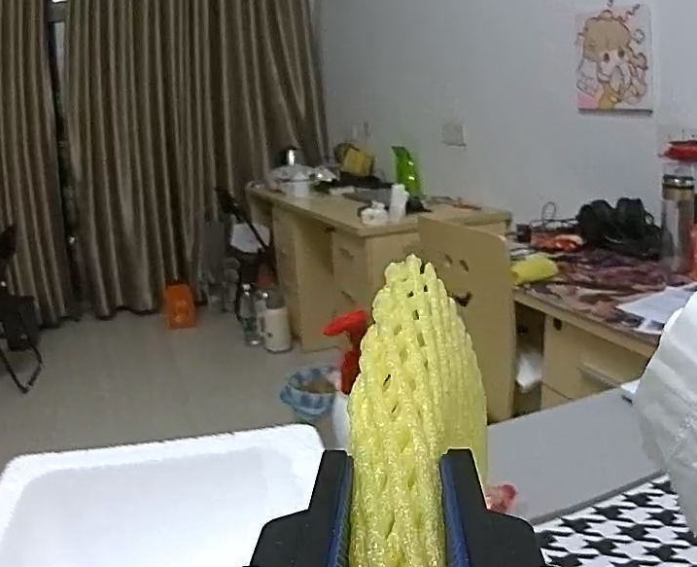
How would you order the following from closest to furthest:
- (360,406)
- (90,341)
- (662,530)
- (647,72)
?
1. (360,406)
2. (662,530)
3. (647,72)
4. (90,341)

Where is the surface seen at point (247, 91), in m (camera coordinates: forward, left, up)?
(3.623, 0.648, 1.208)

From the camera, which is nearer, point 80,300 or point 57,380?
point 57,380

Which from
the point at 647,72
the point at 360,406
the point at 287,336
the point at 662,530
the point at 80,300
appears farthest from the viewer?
the point at 80,300

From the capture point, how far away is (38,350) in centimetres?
290.6

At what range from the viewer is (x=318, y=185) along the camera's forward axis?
290.3 cm

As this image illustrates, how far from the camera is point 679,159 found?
1197 mm

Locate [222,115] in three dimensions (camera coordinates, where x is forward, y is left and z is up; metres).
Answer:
(3.599, 0.798, 1.051)

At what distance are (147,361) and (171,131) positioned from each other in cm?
148.9

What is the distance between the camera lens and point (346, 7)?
3.206 m

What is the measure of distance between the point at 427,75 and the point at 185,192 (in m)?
1.797

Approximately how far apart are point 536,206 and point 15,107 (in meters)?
3.014

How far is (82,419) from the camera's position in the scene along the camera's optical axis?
7.367ft

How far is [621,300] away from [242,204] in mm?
2988

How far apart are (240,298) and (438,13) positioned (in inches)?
69.45

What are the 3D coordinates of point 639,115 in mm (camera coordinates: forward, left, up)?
(1422, -766, 459)

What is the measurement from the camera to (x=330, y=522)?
0.088 meters

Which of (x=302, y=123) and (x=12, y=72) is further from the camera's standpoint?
(x=302, y=123)

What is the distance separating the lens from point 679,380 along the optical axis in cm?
18.2

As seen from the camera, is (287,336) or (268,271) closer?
(287,336)

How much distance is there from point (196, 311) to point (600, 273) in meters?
2.803

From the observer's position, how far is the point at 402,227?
1871 millimetres

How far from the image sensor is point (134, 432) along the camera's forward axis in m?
2.139
